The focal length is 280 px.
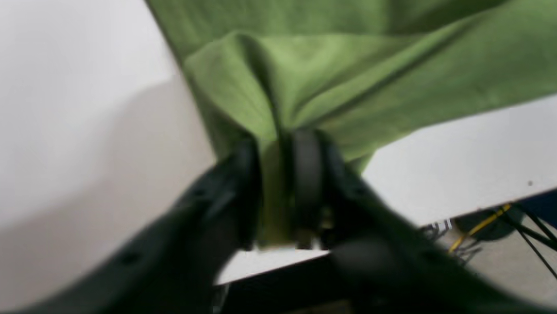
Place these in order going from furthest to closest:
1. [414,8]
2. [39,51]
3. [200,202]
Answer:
1. [39,51]
2. [414,8]
3. [200,202]

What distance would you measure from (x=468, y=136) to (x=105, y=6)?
0.271 meters

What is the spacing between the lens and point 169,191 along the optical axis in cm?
22.6

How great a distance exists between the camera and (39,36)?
0.217 m

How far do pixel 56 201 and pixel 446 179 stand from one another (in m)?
0.313

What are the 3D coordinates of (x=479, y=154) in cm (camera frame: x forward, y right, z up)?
(18.7, 13.8, 0.2)

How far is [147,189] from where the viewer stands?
228 mm

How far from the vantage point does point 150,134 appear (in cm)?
21.9

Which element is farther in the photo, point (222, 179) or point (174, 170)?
point (174, 170)

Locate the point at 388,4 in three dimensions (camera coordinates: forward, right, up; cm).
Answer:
(15.4, 6.1, 8.3)

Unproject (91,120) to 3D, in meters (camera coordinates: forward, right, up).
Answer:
(0.224, -0.147, 0.029)

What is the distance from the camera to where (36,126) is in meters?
0.229

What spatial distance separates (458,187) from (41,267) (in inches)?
14.06

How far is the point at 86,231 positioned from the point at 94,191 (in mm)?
38

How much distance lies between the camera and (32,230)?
24.9 cm

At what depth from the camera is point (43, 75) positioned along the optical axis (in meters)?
0.222

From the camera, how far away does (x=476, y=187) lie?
0.628 feet

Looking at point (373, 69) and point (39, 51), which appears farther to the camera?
point (39, 51)

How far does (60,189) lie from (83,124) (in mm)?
62

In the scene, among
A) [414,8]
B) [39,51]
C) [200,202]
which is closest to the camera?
[200,202]

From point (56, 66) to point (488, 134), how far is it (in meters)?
0.319

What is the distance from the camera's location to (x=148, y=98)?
21.4cm

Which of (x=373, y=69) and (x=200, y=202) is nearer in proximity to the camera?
(x=200, y=202)
